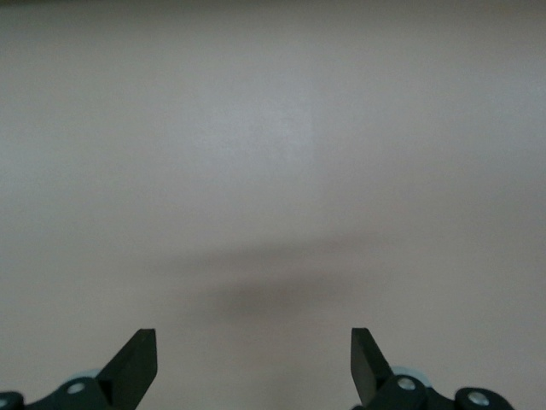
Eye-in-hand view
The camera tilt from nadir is 5 degrees.
